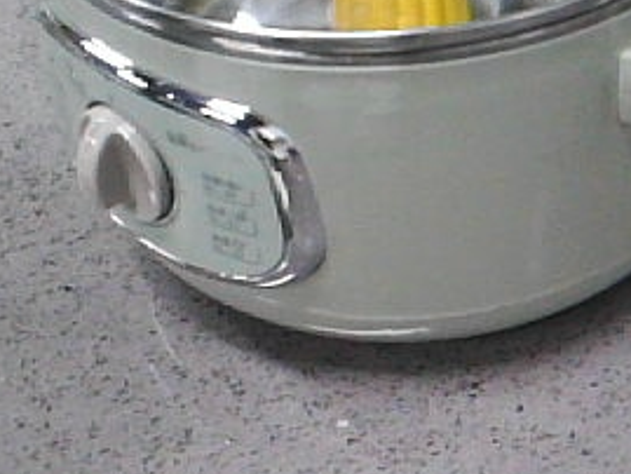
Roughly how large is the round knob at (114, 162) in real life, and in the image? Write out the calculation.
True size ≈ 3.7 cm
Opposite edges: (81, 129), (165, 213)
Size in the image = √((165 - 81)² + (213 - 129)²) = 119 px
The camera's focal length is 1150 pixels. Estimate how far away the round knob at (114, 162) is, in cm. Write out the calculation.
Distance = focal length · true size / size in the image = 1150 · 3.7 / 119 = 35.8 cm
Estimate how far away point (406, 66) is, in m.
0.301
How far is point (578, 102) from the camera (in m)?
0.324
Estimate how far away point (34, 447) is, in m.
0.390
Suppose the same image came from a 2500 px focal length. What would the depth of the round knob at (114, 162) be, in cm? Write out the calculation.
Distance = focal length · true size / size in the image = 2500 · 3.7 / 119 = 77.7 cm
